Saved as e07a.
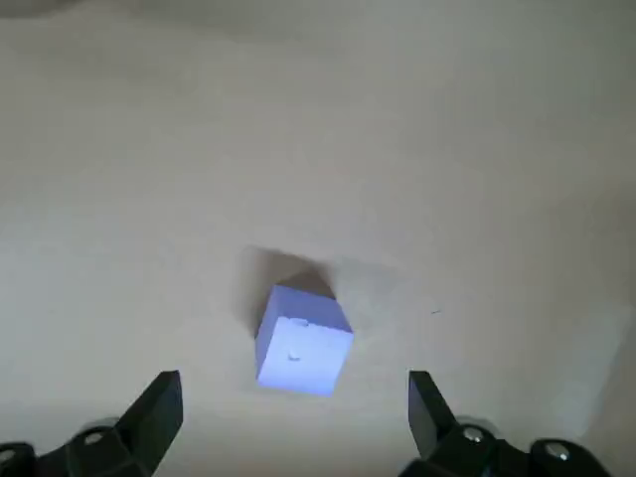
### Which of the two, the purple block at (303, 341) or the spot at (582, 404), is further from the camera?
the spot at (582, 404)

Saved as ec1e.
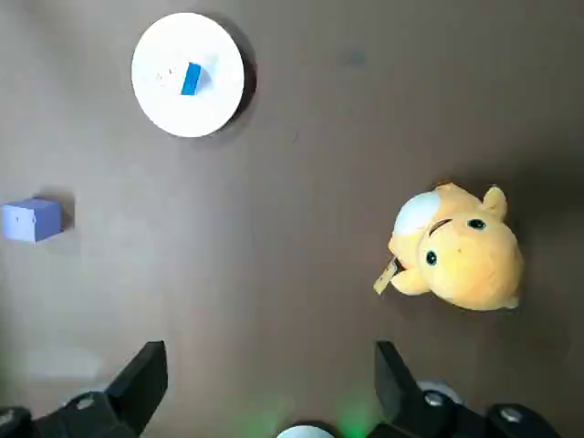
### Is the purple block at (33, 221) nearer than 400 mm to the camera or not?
no

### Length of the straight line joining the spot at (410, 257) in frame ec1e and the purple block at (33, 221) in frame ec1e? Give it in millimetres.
618 mm

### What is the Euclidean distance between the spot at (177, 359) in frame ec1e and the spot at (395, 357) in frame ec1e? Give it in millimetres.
676 mm

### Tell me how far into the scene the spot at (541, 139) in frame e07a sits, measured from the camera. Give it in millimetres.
332 mm

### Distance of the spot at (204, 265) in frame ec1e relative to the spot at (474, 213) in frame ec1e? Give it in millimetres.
450 mm

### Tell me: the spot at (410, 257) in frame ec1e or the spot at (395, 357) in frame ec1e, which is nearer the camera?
the spot at (395, 357) in frame ec1e

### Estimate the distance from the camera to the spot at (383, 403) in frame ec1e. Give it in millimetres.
124 mm

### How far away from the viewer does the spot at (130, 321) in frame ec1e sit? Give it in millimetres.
691 mm

